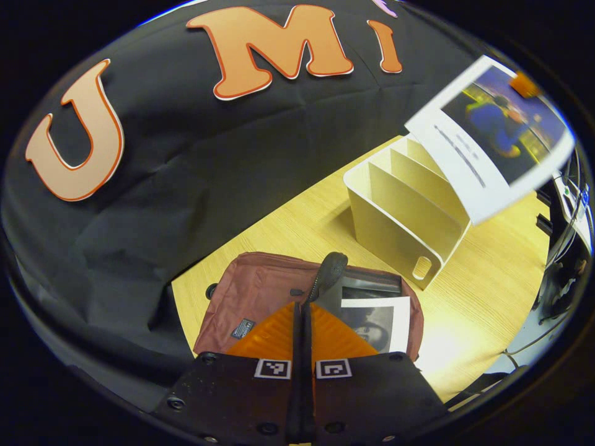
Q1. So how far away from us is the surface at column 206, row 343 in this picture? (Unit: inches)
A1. The camera is 10.6 in from the surface at column 206, row 343.

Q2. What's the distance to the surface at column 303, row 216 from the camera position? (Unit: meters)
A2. Roughly 0.584 m.

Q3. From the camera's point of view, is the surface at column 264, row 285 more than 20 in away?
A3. Nope.

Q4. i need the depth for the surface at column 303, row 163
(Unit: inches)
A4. About 21.5 in from the camera.

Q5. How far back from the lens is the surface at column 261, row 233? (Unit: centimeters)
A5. Close to 58.1 cm.

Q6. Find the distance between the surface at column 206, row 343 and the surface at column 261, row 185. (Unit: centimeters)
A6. Looks like 44.3 cm.

